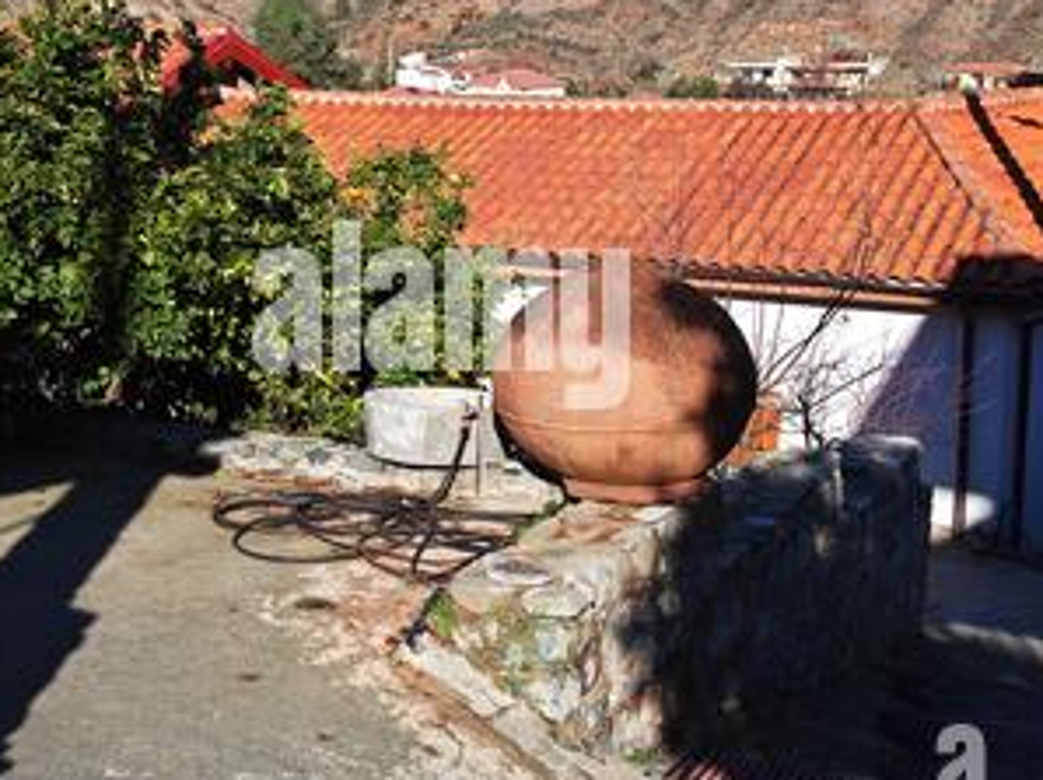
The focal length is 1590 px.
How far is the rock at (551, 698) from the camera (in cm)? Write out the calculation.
Edges: (521, 691), (580, 691)
Physical size ≈ 20.3 cm
Size in pixels = 580 - 521 = 59 px
Distance from the camera = focal length * physical size / size in pixels = 1590 * 20.3 / 59 = 547.1 cm
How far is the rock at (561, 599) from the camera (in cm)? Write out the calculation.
Edges: (521, 599), (592, 599)
Physical size ≈ 24.8 cm
Size in pixels = 592 - 521 = 71 px
Distance from the camera = focal length * physical size / size in pixels = 1590 * 24.8 / 71 = 555.4 cm
